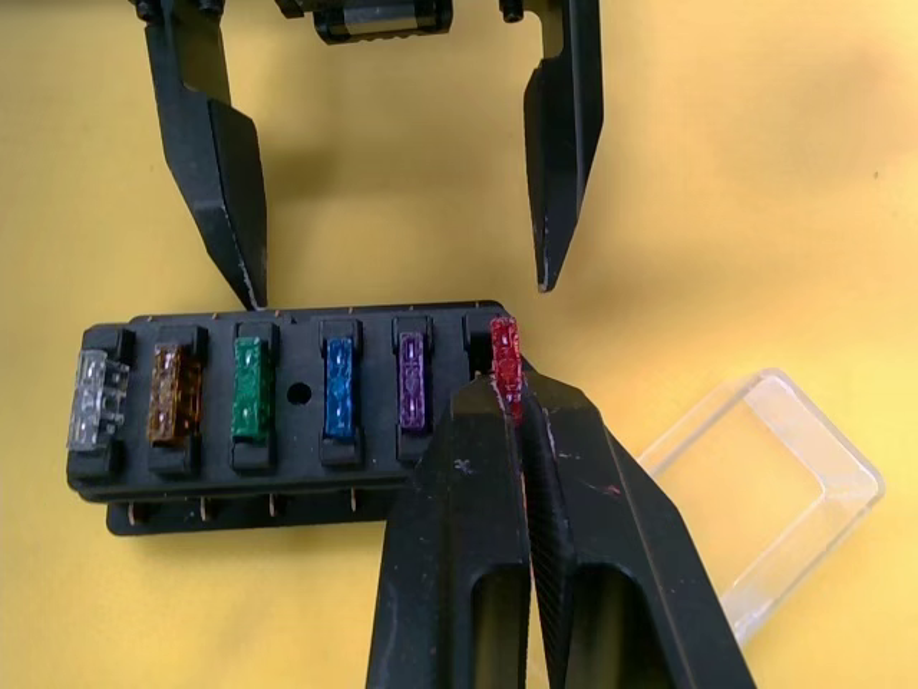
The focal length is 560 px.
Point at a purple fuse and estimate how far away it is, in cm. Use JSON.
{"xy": [412, 395], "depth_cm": 10.9}
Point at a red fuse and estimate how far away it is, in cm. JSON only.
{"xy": [505, 336], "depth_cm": 10.4}
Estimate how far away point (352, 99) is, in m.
0.17
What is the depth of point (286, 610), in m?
0.12
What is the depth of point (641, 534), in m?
0.06
